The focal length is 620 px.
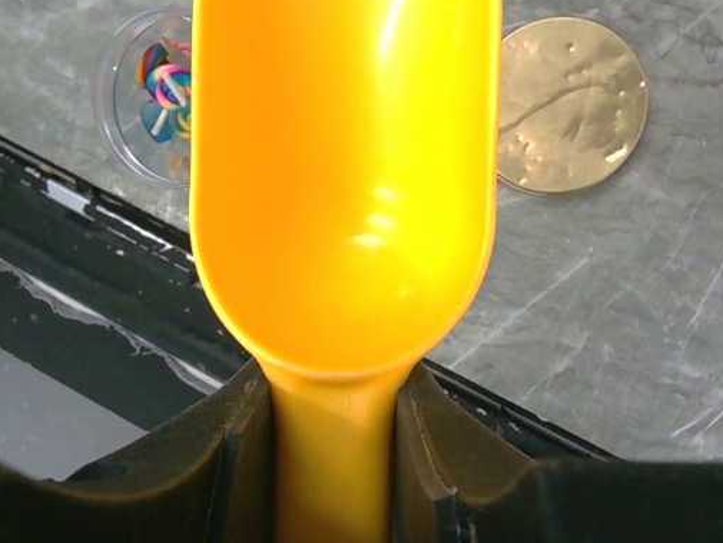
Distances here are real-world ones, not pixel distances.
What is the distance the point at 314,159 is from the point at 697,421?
0.280m

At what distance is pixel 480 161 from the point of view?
0.392 ft

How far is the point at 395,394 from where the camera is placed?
11.3 cm

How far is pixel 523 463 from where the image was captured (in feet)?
0.258

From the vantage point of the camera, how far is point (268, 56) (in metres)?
0.124

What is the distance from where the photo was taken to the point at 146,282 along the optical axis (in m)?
0.373

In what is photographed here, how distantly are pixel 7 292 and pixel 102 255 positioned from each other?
7.2 cm

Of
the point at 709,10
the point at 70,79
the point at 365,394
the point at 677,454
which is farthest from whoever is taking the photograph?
the point at 70,79

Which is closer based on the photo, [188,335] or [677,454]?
[677,454]

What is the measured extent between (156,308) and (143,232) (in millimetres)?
46

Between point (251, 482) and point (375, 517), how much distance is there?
0.101 ft

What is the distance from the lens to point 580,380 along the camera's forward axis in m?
0.325

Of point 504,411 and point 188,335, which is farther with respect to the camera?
point 188,335

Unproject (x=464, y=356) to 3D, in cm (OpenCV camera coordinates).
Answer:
(5.6, 4.6, 33.7)

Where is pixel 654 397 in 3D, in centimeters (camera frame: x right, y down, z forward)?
(15.1, 6.5, 31.8)

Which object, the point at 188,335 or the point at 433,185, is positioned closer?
the point at 433,185

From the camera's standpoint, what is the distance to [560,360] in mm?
326

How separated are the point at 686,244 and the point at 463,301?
0.235m

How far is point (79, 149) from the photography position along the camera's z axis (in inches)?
14.60

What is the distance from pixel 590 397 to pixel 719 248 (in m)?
0.097

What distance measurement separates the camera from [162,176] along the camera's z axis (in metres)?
0.361

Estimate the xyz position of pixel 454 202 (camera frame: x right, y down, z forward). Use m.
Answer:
(0.018, -0.013, 0.121)

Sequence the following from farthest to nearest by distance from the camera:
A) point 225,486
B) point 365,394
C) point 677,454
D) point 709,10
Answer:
point 677,454 → point 709,10 → point 365,394 → point 225,486
